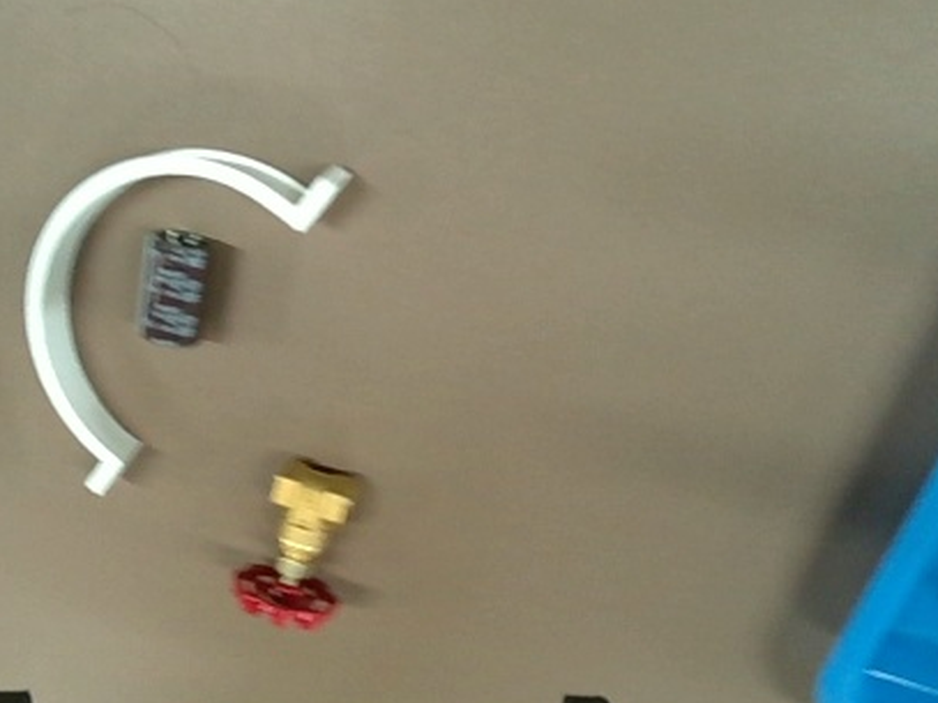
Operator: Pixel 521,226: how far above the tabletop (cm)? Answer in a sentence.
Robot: Its height is 0.0 cm.
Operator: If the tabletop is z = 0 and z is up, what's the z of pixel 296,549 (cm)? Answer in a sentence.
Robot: It's 2.7 cm up.
